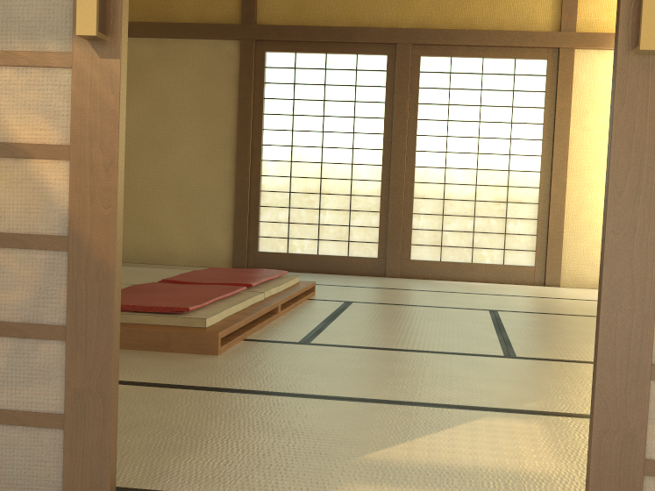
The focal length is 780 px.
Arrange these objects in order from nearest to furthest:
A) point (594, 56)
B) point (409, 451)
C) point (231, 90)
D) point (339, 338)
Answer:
1. point (409, 451)
2. point (339, 338)
3. point (594, 56)
4. point (231, 90)

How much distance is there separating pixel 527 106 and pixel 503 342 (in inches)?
150

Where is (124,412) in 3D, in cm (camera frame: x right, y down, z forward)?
(-64, 53, 249)

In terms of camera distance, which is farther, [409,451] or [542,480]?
[409,451]

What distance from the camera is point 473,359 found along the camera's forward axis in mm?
3562

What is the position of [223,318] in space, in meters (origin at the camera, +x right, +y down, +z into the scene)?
(-0.51, 0.36, 3.82)

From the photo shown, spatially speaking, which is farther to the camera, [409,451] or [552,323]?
[552,323]

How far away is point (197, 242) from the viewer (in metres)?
7.81

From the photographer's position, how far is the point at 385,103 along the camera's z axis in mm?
7434

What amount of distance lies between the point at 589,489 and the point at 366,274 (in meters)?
6.12

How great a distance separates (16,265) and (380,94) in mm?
6149

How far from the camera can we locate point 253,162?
302 inches

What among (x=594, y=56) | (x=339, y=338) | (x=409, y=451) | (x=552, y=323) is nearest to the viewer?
(x=409, y=451)

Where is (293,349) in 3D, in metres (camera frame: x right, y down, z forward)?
(-0.16, 0.48, 3.64)

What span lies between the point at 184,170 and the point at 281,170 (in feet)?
3.21

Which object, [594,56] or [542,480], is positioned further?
[594,56]

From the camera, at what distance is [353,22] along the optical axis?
7.45 meters

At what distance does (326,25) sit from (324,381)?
521 centimetres

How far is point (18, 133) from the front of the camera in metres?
1.59

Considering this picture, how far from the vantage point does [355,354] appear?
3.57 metres

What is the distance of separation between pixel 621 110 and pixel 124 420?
67.8 inches

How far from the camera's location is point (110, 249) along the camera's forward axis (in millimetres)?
1559

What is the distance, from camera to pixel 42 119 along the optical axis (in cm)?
158
